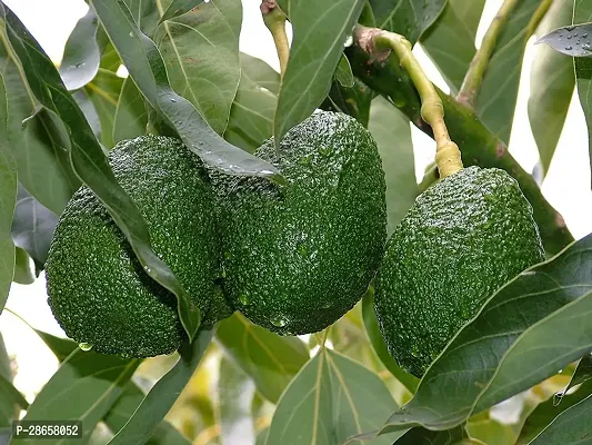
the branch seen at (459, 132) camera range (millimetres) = 612
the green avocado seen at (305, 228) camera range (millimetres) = 525
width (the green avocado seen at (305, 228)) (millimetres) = 71
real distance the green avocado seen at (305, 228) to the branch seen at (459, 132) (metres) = 0.12
